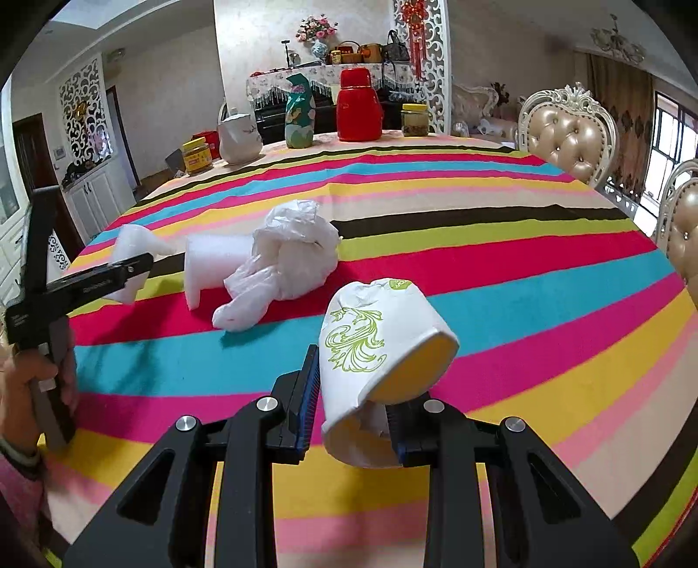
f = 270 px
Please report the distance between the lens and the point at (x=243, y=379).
approximately 17.7 centimetres
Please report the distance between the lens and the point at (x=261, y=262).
approximately 21.1 centimetres
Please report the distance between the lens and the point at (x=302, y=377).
approximately 9.3 centimetres
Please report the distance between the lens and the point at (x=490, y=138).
approximately 217.5 centimetres
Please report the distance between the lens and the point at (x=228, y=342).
approximately 20.3 centimetres
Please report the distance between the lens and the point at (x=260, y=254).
approximately 20.8 centimetres
